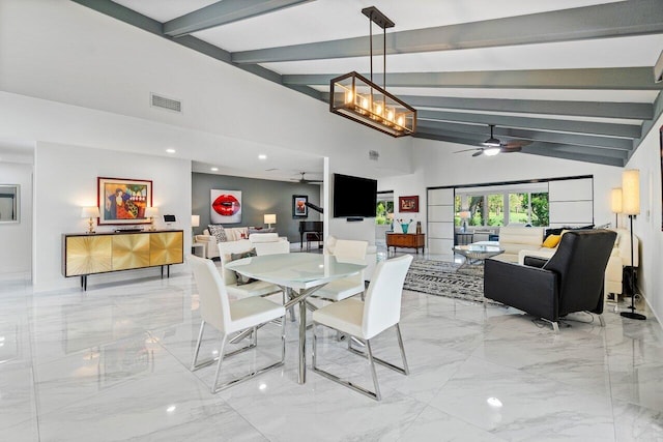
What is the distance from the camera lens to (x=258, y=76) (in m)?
4.71

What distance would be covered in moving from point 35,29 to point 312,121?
3.63 metres

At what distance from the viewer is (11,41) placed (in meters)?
2.82

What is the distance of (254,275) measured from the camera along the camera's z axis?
238 cm

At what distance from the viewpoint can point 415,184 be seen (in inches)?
380

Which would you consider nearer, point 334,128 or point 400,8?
point 400,8

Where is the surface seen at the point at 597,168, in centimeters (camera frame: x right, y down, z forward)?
(571, -114, 684)

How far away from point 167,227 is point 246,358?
466 centimetres

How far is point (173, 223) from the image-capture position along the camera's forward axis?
637 cm

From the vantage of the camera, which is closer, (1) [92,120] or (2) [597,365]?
(2) [597,365]

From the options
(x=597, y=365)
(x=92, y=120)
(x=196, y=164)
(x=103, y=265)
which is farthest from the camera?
(x=196, y=164)

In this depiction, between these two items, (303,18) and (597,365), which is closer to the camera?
(597,365)

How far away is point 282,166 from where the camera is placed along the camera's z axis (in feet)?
24.5

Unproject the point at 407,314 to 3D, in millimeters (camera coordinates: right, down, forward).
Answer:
(889, 1089, 3713)

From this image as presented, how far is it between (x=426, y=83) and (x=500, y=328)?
2.94m

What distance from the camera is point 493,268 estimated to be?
366 cm

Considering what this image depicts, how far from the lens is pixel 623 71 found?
2.82 metres

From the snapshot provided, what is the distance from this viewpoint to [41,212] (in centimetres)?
494

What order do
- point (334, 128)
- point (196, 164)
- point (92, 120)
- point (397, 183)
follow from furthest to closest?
point (397, 183) > point (196, 164) > point (334, 128) > point (92, 120)

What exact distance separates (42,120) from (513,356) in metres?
5.51

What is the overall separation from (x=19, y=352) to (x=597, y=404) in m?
4.36

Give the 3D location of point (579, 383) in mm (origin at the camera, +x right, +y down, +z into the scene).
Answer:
(1697, 1112, 2174)

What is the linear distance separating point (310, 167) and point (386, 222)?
668 cm
